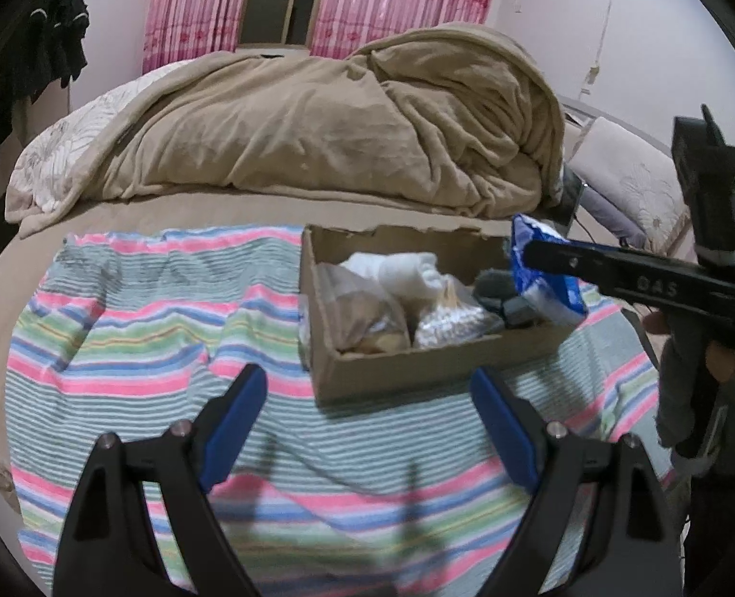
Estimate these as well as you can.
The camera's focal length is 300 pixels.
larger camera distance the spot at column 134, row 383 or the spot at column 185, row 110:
The spot at column 185, row 110.
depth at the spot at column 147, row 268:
24.0 centimeters.
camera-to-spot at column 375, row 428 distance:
18.9 centimeters.
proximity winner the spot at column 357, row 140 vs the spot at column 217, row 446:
The spot at column 217, row 446.
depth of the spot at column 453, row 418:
20.5 centimeters.
